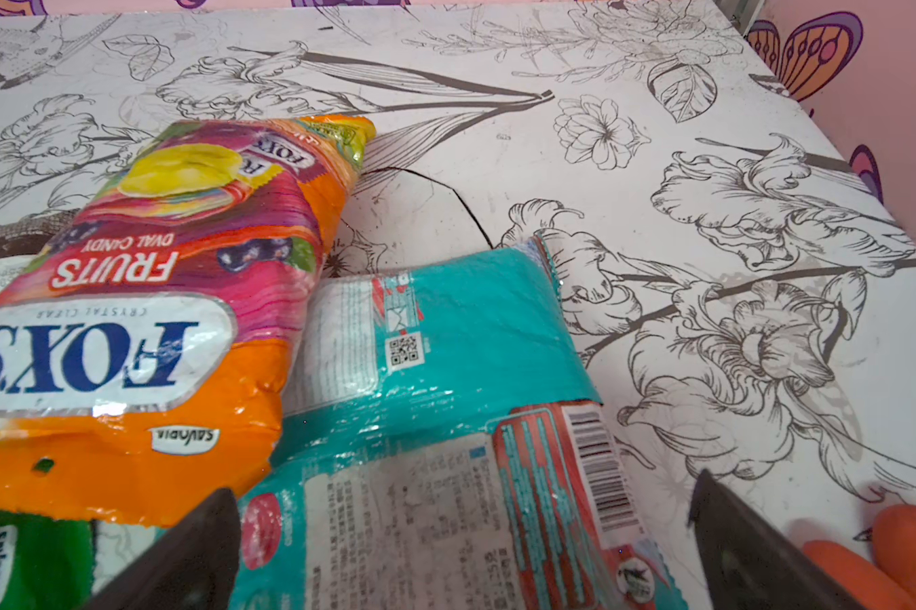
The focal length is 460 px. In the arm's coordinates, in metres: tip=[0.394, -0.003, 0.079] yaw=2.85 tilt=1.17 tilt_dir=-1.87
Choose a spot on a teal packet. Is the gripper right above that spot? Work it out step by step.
Teal packet: at (443, 531)
Going straight down, the gripper lands at: (457, 555)
Offset right in the image ≈ -0.004 m
Offset up in the image ≈ 0.006 m
Image right, in the arm's axes = (cos(yaw), sin(yaw)) = (cos(2.85), sin(2.85)) = (-0.958, 0.287)
Image up, in the arm's axes = (-sin(yaw), cos(yaw)) = (-0.287, -0.958)
Move = offset right × image right + offset up × image up = -0.004 × (-0.958, 0.287) + 0.006 × (-0.287, -0.958) = (0.002, -0.007) m
New position = tip + move = (0.394, -0.003) + (0.002, -0.007) = (0.396, -0.010) m
Distance to move = √(0.002² + (-0.007)²) = 0.007 m
Lined up (within 0.02 m)? 0.007 < 0.02, so yes
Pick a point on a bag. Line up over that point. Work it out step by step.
Bag: at (99, 404)
Going straight down, the gripper lands at: (457, 555)
Offset right in the image ≈ -0.102 m
Offset up in the image ≈ 0.032 m
Image right, in the arm's axes = (cos(yaw), sin(yaw)) = (cos(2.85), sin(2.85)) = (-0.958, 0.287)
Image up, in the arm's axes = (-sin(yaw), cos(yaw)) = (-0.287, -0.958)
Move = offset right × image right + offset up × image up = -0.102 × (-0.958, 0.287) + 0.032 × (-0.287, -0.958) = (0.089, -0.060) m
New position = tip + move = (0.394, -0.003) + (0.089, -0.060) = (0.483, -0.063) m
Distance to move = √(0.089² + (-0.060)²) = 0.107 m
Lined up to begin with (within 0.02 m)? 0.107 ≥ 0.02, so no
